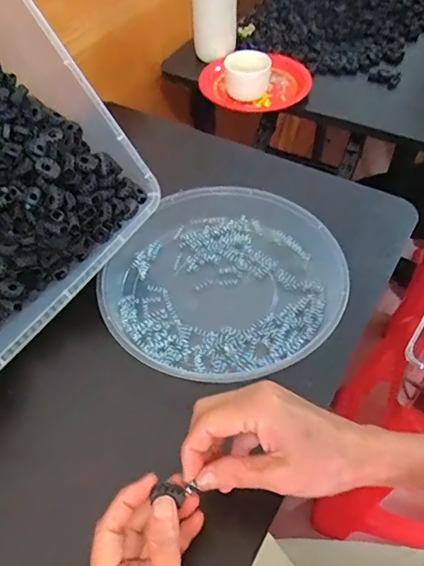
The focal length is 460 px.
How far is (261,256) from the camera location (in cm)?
50.0

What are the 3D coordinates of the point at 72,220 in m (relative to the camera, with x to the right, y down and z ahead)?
(-0.128, -0.057, 0.428)

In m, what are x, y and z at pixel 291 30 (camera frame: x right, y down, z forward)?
(0.136, -0.429, 0.793)

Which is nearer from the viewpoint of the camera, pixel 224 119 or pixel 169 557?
pixel 169 557

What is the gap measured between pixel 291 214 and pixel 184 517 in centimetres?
32.4

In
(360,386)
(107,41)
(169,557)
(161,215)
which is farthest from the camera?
(360,386)

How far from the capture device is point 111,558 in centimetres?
27.8

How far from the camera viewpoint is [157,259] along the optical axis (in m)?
0.505

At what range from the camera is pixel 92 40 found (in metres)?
0.798

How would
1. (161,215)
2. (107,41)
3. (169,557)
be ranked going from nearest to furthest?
(169,557), (161,215), (107,41)

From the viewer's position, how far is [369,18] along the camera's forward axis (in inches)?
32.34

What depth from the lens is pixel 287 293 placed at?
474 mm

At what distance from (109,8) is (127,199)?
0.473 meters

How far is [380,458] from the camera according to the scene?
0.927ft

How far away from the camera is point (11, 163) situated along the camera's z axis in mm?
421

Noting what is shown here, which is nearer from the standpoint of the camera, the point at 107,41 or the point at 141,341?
the point at 141,341

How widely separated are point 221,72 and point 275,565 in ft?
2.159

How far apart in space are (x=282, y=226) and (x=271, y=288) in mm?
79

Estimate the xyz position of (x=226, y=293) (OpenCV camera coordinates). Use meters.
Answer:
(0.015, 0.010, 0.477)

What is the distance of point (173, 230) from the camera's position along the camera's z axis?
0.527m

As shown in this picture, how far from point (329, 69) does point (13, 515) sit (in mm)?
769

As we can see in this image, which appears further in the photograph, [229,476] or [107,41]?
[107,41]

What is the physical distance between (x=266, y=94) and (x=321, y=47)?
15.8 cm
